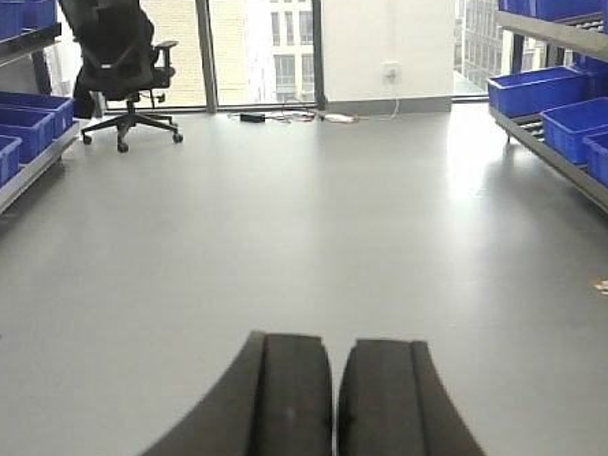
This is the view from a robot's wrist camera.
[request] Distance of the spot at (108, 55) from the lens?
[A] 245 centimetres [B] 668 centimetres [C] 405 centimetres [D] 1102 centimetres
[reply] [C]
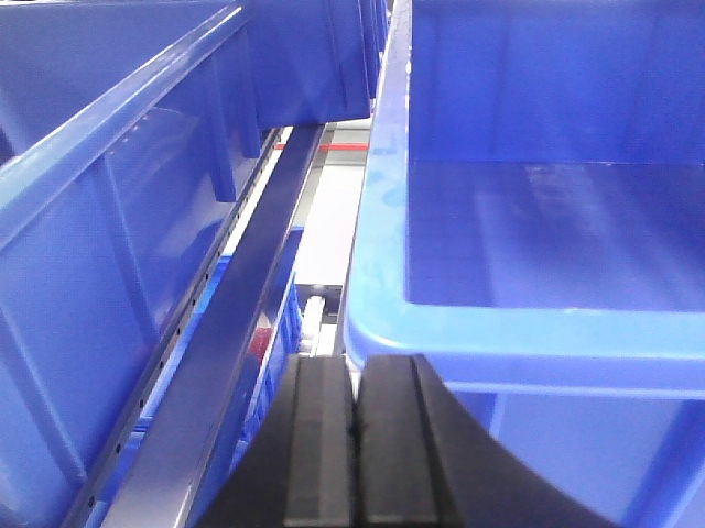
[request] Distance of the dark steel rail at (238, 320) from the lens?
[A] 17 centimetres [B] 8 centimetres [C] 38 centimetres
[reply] [C]
